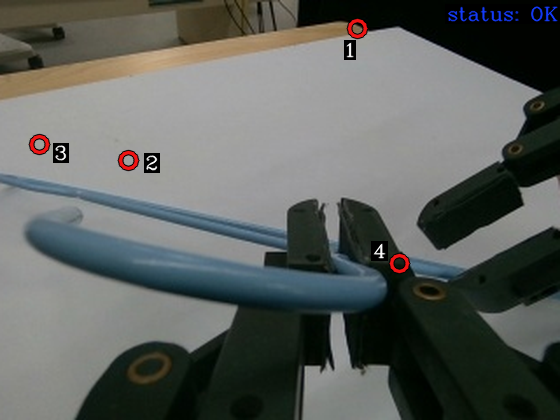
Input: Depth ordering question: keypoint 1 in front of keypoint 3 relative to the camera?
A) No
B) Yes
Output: A)
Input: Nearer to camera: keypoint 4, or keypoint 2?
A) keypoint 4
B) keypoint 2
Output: A)
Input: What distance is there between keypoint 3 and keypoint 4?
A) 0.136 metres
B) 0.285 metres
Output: B)
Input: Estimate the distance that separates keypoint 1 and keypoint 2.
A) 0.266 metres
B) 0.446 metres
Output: B)
